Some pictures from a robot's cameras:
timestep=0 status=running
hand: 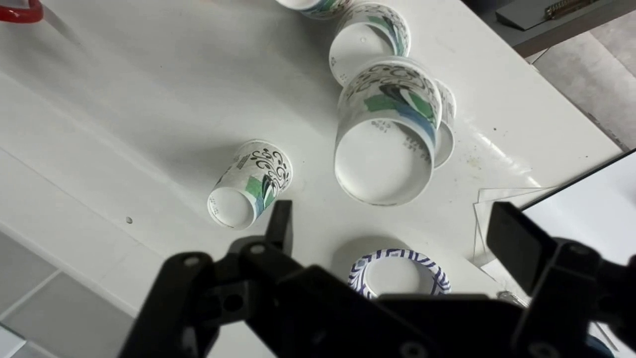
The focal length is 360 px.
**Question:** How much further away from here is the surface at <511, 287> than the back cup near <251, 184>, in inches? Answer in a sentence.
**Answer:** Subtracting the depth of the back cup near <251, 184> from that of the surface at <511, 287> gives 4.2 inches.

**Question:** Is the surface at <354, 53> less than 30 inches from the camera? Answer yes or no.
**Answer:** yes

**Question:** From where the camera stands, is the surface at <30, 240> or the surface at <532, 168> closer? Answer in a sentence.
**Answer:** Of the surface at <30, 240> and the surface at <532, 168>, the one in front from the camera's view is the surface at <532, 168>.

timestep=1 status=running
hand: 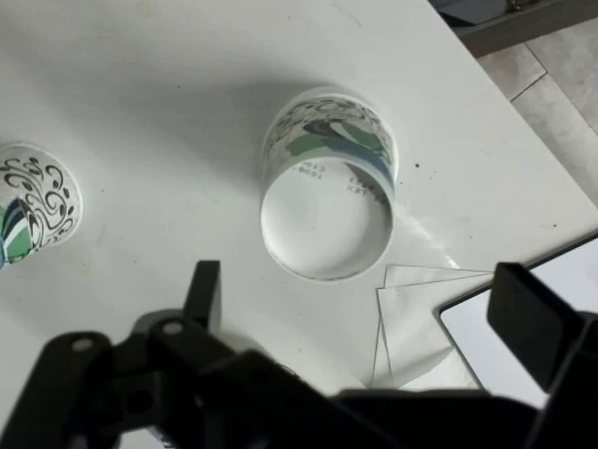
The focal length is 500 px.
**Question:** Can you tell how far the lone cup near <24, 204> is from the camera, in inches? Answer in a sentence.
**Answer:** The scene depth at the lone cup near <24, 204> is 13.2 inches.

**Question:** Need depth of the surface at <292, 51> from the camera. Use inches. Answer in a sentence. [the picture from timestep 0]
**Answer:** Measured from the camera, the surface at <292, 51> is 17.4 inches away.

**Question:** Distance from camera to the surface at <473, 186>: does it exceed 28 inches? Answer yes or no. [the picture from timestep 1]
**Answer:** no

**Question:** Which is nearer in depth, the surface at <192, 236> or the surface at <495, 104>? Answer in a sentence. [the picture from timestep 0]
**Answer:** Between the surface at <192, 236> and the surface at <495, 104>, the one that comes first in depth is the surface at <495, 104>.

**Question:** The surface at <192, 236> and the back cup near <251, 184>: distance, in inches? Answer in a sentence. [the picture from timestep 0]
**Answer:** The real-world distance between the surface at <192, 236> and the back cup near <251, 184> is approximately 9.5 inches.

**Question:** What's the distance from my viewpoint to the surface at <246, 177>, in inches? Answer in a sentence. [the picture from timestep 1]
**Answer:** The surface at <246, 177> is at a depth of 15.1 inches.

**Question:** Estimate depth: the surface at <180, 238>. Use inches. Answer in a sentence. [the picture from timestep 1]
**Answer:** The z-distance from the camera to the surface at <180, 238> is 15.9 inches.

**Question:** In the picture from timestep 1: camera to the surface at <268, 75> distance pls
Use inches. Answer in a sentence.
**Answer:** From where the picture was taken, the surface at <268, 75> is about 14.1 inches away.

